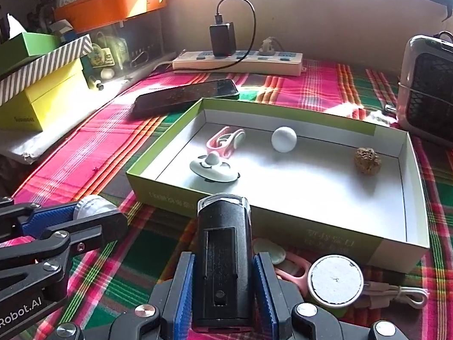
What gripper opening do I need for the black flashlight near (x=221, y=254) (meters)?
I'd estimate 0.024 meters.

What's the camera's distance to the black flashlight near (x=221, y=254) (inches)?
4.4 inches from the camera.

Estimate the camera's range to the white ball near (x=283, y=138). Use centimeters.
Looks like 25.3 centimeters.

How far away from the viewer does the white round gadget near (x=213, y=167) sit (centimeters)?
Somewhere near 22.7 centimeters.

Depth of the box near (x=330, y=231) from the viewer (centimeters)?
15.8 centimeters.

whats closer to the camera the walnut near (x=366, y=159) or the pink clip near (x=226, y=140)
It looks like the walnut is nearer.

